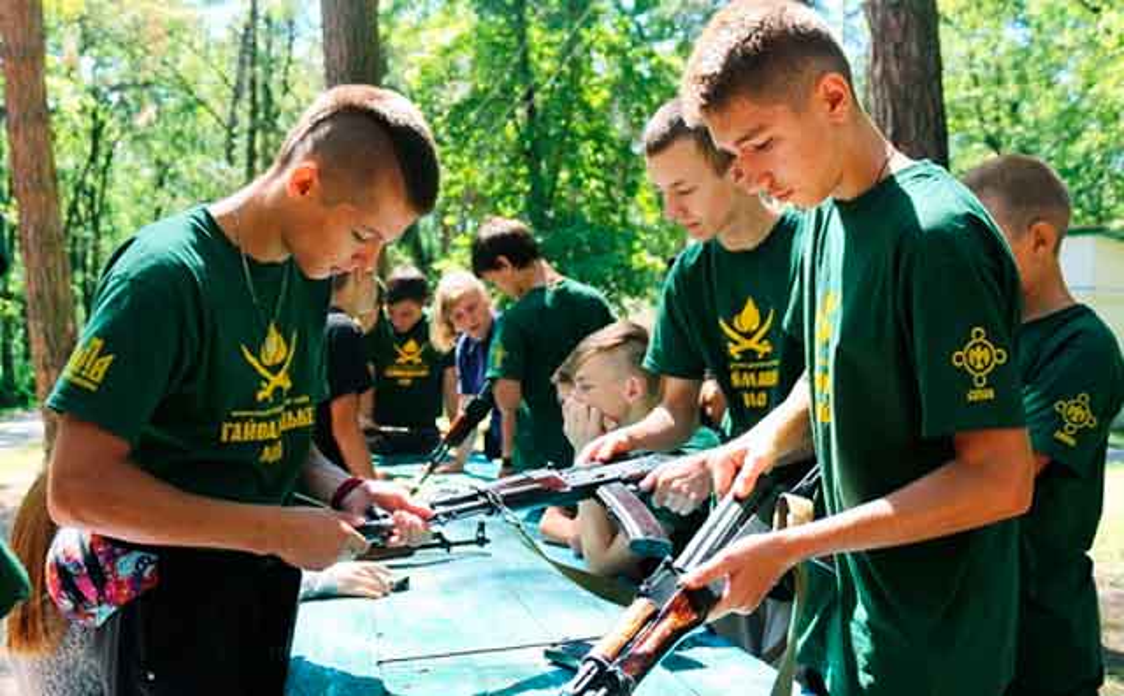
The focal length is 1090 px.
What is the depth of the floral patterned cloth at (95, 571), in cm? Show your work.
Edge pixels: (45, 577), (157, 577)
Actual size ≈ 21.3 cm
Size in pixels = 157 - 45 = 112 px
Depth = focal length × actual size / size in pixels = 1090 × 21.3 / 112 = 207.3 cm
